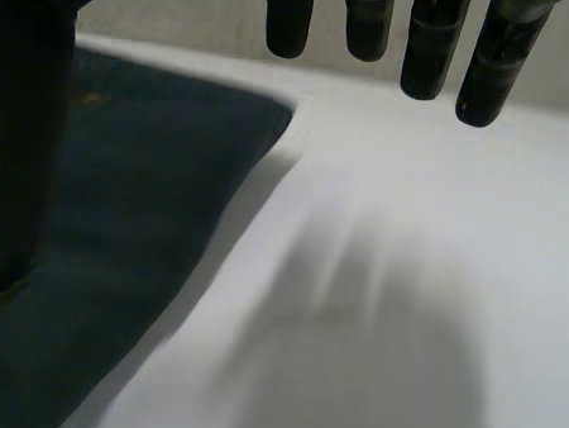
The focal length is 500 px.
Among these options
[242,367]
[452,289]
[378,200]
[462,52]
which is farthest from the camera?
[462,52]

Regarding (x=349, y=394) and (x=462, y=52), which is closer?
(x=349, y=394)

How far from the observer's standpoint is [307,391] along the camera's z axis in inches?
6.74

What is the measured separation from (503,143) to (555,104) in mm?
203

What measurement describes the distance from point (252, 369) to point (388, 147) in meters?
0.28

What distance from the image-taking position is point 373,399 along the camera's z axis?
172mm

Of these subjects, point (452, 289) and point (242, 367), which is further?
point (452, 289)

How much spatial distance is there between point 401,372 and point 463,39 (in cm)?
52.9

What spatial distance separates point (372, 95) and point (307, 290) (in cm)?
40.3

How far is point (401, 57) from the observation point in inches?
25.10

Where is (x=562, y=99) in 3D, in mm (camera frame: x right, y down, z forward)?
(329, -135, 604)

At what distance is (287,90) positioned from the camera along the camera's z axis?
55.3cm

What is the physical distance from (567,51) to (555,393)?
0.52m

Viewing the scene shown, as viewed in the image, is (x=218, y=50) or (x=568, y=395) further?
(x=218, y=50)

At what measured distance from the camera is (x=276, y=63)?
2.248 feet

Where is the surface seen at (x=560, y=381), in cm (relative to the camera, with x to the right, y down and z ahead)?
(10.5, 6.4, 18.9)

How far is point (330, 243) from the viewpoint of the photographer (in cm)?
26.2

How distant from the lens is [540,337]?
212 mm

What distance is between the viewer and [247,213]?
0.28 m

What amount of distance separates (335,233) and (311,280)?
4.8cm

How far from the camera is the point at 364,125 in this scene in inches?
18.06

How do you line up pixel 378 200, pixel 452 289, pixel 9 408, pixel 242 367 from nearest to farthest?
pixel 9 408
pixel 242 367
pixel 452 289
pixel 378 200

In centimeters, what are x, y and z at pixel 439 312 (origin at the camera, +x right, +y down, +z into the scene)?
(6.8, 4.3, 22.0)
